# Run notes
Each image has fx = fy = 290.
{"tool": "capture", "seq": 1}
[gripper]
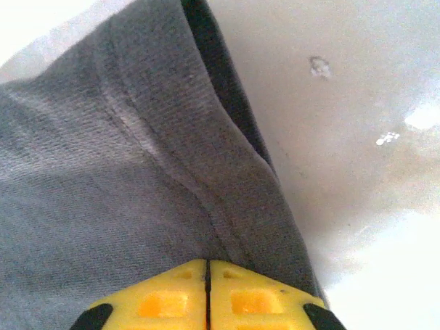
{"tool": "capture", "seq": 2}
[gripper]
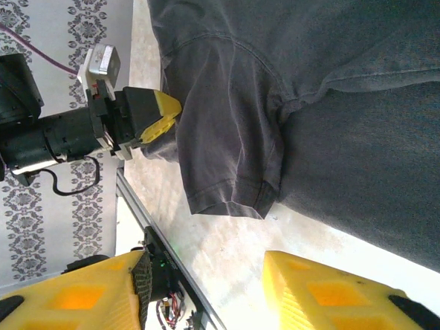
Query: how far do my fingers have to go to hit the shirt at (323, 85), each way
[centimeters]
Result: 7.9 centimeters to the right, 3.0 centimeters up and 12.6 centimeters forward in the hand's frame.
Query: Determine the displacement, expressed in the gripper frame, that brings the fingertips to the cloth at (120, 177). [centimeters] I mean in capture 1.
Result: It needs 2.7 centimeters to the left, 3.1 centimeters up and 0.9 centimeters forward.
